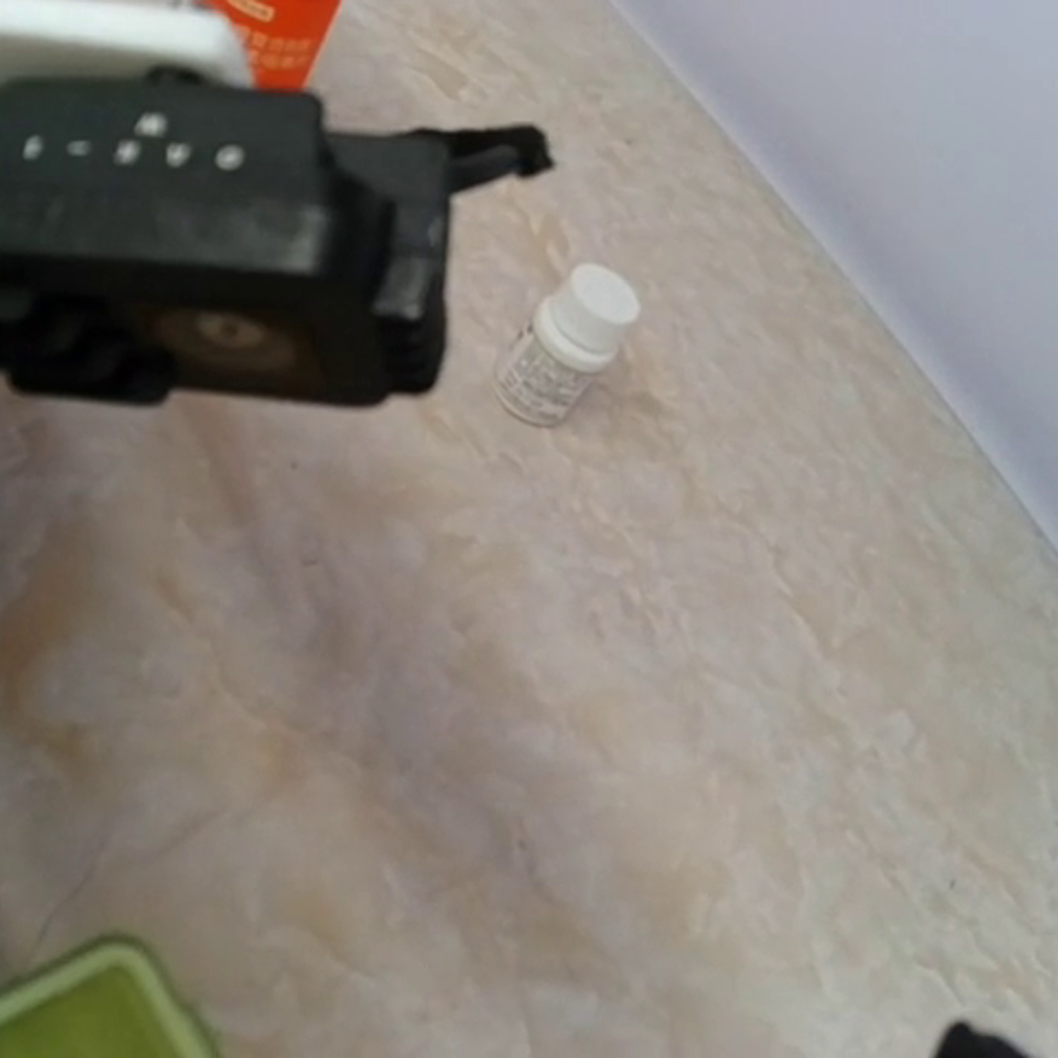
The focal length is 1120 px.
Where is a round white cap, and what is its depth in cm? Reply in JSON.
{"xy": [594, 307], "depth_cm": 38.7}
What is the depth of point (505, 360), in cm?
42.1
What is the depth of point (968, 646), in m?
0.48
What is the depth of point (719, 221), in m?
0.58
